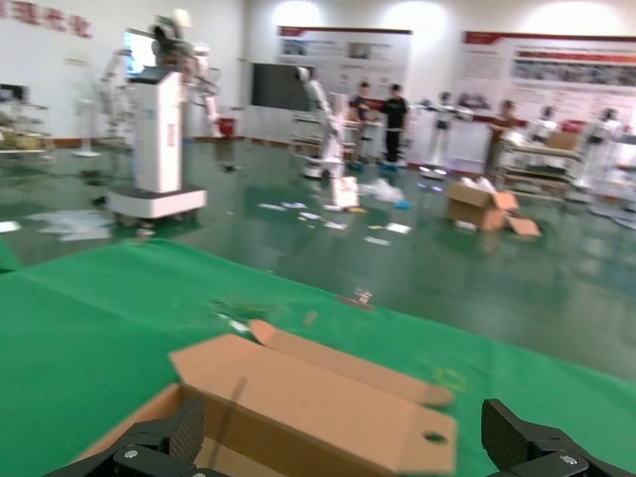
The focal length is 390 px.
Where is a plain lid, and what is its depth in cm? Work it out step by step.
Pixel: (376, 427)
Edge pixels: (175, 351), (454, 458)
Apparent size = sqrt((454 - 175)**2 + (458 - 351)**2) = 299 px
Actual size ~ 32.5 cm
Distance = focal length * actual size / apparent size = 390 * 32.5 / 299 = 42.4 cm
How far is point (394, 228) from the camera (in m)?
3.700
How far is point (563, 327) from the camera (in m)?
2.308
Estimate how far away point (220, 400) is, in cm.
39.5
